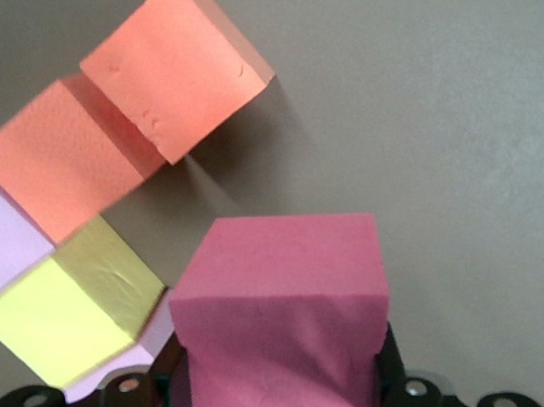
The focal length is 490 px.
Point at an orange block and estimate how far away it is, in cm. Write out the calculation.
Location: (179, 69)
Opposite edges: (130, 16), (226, 117)
Size in pixels = sqrt((226 - 130)^2 + (117 - 16)^2) = 139 px
Physical size ≈ 5.9 cm
Depth = focal length * physical size / size in pixels = 490 * 5.9 / 139 = 20.8 cm
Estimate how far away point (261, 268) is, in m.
0.143
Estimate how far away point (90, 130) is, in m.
0.221
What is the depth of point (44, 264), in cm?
24.4
